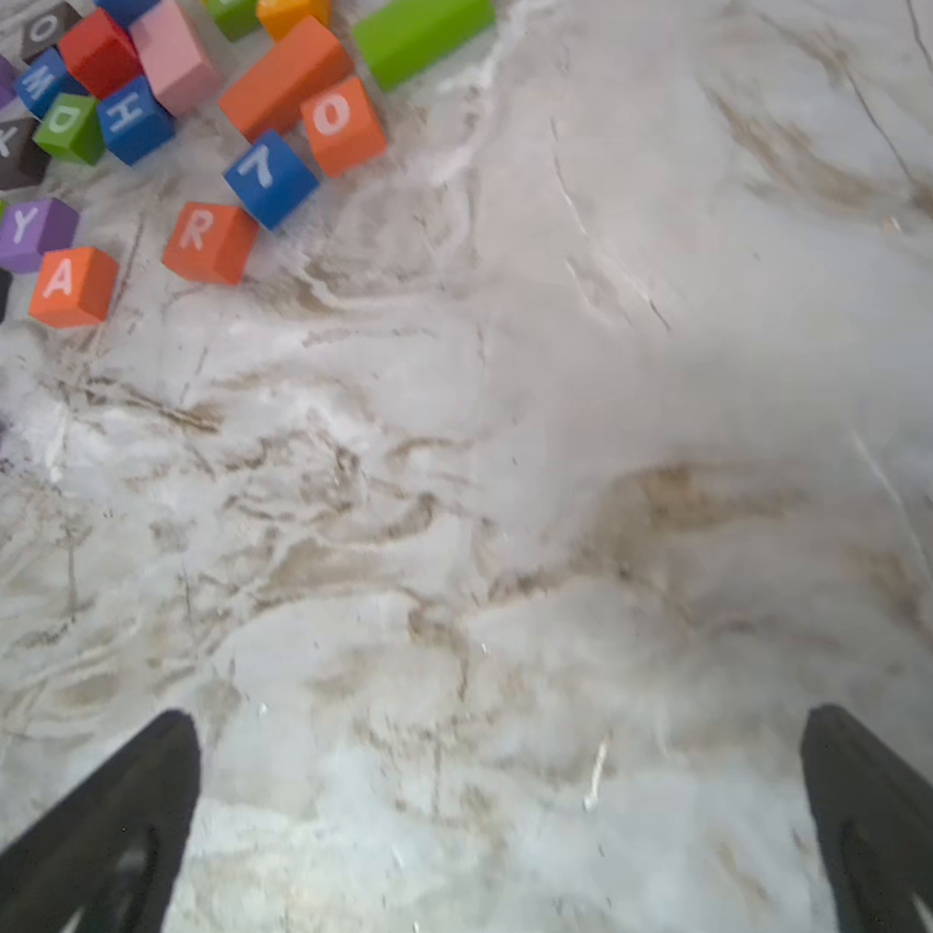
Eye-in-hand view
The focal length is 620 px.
<question>Is the block at 76,280 too wide for gripper fingers that max out at 2 cm? Answer in JSON.</question>
<answer>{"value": true}</answer>
<question>Right or left? Which way must the block at 76,280 be moved for it to appear horizontally centred in the photo? Answer in JSON.</question>
<answer>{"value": "right"}</answer>
